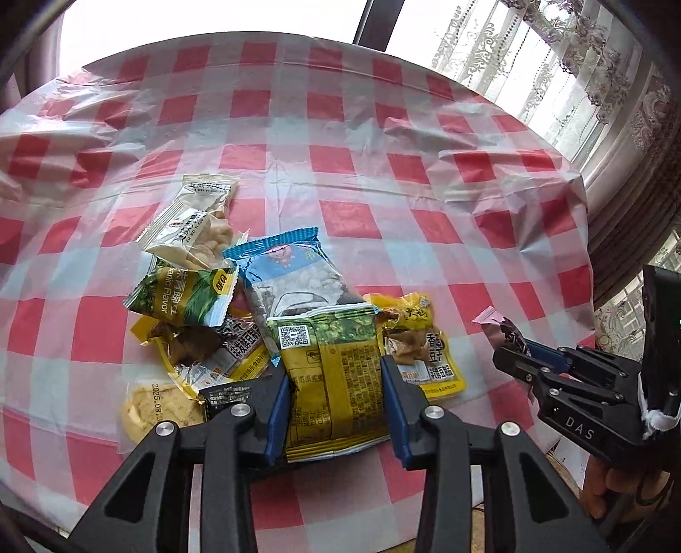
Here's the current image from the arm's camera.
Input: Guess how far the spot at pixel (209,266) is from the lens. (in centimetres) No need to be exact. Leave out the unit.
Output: 17
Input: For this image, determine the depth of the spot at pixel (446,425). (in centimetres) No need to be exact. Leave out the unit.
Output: 7
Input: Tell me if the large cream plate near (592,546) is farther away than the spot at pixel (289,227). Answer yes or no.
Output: Large cream plate not found.
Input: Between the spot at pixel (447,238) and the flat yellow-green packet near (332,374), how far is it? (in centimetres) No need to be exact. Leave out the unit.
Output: 24
